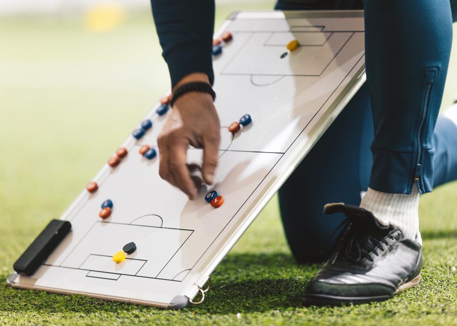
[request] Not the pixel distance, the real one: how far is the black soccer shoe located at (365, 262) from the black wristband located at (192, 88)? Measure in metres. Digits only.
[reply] 0.41
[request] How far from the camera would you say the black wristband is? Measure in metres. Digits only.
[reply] 1.39
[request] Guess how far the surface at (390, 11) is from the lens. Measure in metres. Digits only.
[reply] 1.26
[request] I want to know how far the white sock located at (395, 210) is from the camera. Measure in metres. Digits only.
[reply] 1.32
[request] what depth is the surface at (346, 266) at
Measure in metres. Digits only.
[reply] 1.30
